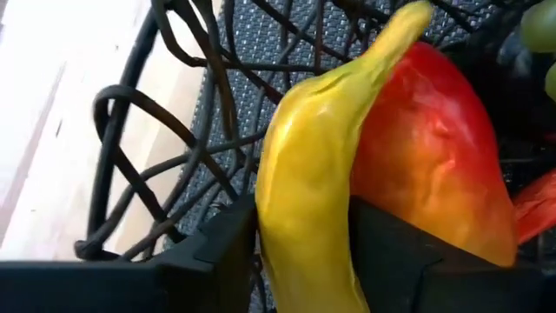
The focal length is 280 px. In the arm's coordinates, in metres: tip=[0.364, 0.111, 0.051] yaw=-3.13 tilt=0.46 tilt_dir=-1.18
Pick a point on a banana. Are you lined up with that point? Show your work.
Banana: at (303, 191)
Going straight down, the gripper lands at: (305, 207)
Offset right in the picture ≈ 0.002 m
Offset up in the picture ≈ 0.008 m
Picture right, in the arm's axes = (cos(yaw), sin(yaw)) = (cos(-3.13), sin(-3.13)) = (-1.000, -0.012)
Picture up, in the arm's axes = (-sin(yaw), cos(yaw)) = (0.012, -1.000)
Move = offset right · picture right + offset up · picture up = 0.002 · (-1.000, -0.012) + 0.008 · (0.012, -1.000) = (-0.002, -0.008) m
Target = tip + move = (0.364, 0.111) + (-0.002, -0.008) = (0.362, 0.103) m
Length of the move = √((-0.002)² + (-0.008)²) = 0.008 m
Lined up (within 0.02 m)? 0.008 < 0.02, so yes
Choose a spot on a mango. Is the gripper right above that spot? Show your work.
Mango: at (426, 165)
Going straight down, the gripper lands at: (305, 207)
Offset right in the picture ≈ 0.041 m
Offset up in the picture ≈ 0.016 m
Picture right, in the arm's axes = (cos(yaw), sin(yaw)) = (cos(-3.13), sin(-3.13)) = (-1.000, -0.012)
Picture up, in the arm's axes = (-sin(yaw), cos(yaw)) = (0.012, -1.000)
Move = offset right · picture right + offset up · picture up = 0.041 · (-1.000, -0.012) + 0.016 · (0.012, -1.000) = (-0.041, -0.016) m
Target = tip + move = (0.364, 0.111) + (-0.041, -0.016) = (0.323, 0.095) m
Length of the move = √((-0.041)² + (-0.016)²) = 0.044 m
Lined up (within 0.02 m)? 0.044 ≥ 0.02, so no
